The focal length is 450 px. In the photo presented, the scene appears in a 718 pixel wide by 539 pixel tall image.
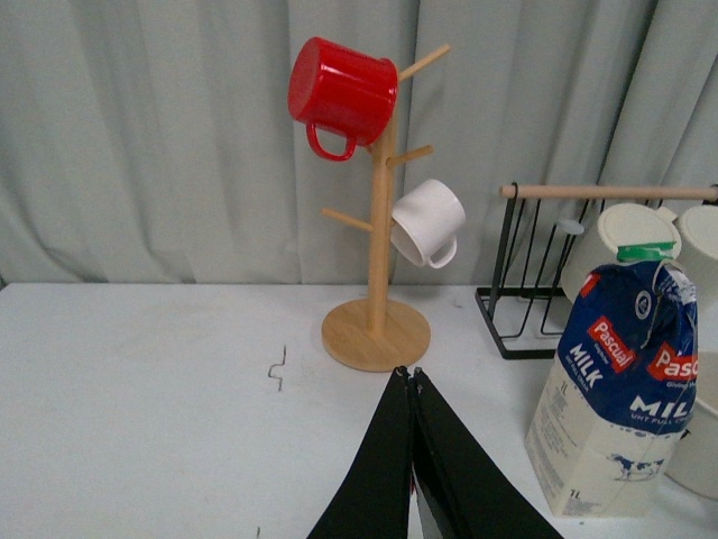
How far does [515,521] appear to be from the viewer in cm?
6.0

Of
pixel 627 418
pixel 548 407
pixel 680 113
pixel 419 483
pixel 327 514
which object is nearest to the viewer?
pixel 327 514

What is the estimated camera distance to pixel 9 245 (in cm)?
57.5

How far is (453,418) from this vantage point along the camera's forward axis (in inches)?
3.20

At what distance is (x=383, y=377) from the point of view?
473 mm

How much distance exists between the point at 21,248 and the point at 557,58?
683 millimetres

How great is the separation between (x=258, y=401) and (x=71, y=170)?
0.334m

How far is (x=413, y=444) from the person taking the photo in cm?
8.0

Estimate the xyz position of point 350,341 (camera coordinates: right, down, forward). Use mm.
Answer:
(-10, 73, 502)

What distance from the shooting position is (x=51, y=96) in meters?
0.450

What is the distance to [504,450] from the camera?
39.8 cm

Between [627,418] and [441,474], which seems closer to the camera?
[441,474]

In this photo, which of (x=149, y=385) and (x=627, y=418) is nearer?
(x=627, y=418)

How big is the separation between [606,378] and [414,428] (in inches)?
10.05

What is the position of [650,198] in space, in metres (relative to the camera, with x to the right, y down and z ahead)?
(0.312, -0.084, 0.476)

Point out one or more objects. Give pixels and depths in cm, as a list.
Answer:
- milk (619,387): 27.0 cm

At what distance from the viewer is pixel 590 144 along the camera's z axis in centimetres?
51.2

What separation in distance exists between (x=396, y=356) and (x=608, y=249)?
9.15 inches
